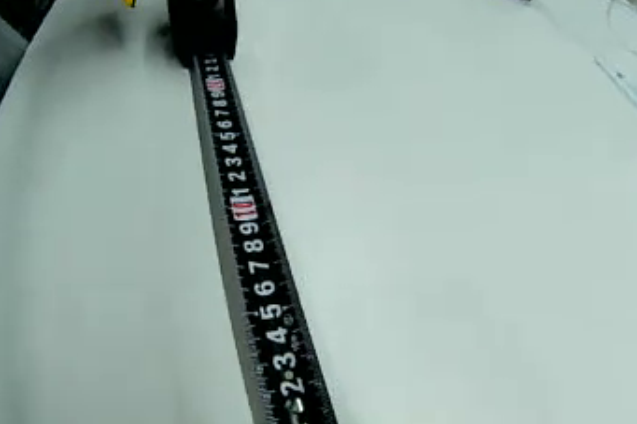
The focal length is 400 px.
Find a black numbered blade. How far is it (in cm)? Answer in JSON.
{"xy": [283, 374], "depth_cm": 14.2}
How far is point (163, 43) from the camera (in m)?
0.258
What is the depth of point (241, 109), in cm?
21.8
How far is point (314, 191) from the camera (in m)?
0.190
